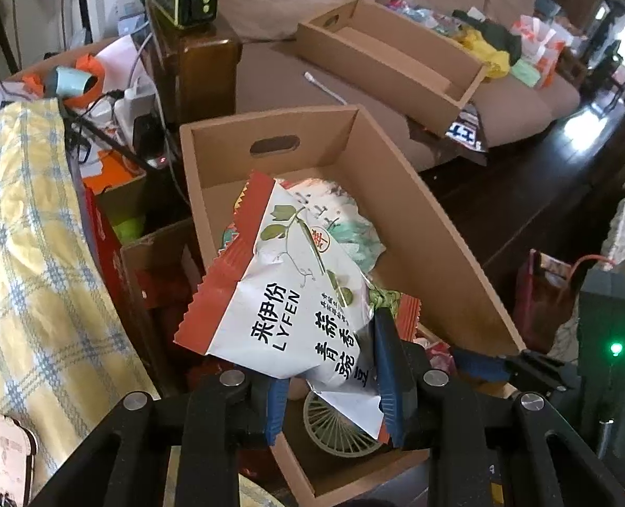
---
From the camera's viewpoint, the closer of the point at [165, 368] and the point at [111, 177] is the point at [165, 368].
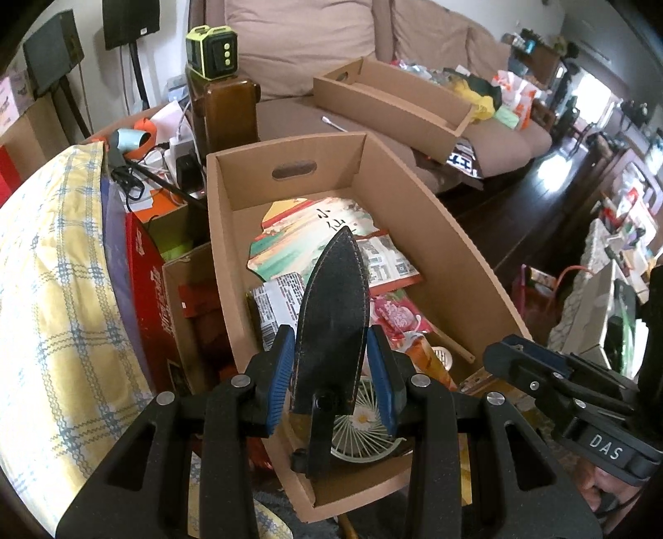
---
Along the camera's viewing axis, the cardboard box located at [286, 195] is 15.4 inches out.
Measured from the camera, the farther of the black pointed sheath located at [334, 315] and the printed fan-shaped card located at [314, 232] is the printed fan-shaped card.
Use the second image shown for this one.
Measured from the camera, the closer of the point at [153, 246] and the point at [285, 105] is the point at [153, 246].
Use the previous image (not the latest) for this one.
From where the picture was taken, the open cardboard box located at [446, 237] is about 12.7 inches away.
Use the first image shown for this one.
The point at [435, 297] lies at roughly 14.2 inches from the camera.
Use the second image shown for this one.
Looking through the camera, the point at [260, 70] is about 20.0 inches away.
